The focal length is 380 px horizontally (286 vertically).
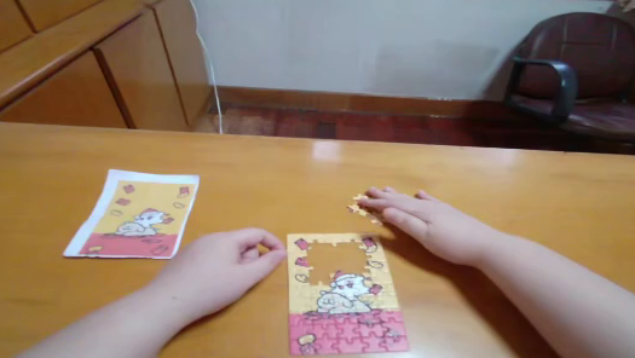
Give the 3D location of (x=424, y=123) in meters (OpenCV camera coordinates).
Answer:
(0.537, -0.379, 1.917)

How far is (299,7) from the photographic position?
152.1 centimetres

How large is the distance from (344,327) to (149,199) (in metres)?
0.287

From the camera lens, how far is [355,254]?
1.316 ft

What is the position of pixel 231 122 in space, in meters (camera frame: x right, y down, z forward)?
(-0.438, -0.381, 1.882)

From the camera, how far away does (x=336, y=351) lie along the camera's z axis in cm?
32.2

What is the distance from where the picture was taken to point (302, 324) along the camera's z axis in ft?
1.111

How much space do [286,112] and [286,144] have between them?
143.4 centimetres

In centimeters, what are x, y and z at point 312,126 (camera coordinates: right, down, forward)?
(-3.1, -35.5, 189.0)

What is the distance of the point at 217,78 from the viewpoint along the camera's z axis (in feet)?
5.520

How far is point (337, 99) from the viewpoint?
199.0 cm

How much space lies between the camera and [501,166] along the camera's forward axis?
549mm

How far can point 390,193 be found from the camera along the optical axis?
1.537 feet

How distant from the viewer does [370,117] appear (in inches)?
74.85

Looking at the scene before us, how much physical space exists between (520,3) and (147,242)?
6.191 feet

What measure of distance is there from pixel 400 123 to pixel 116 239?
5.537 feet
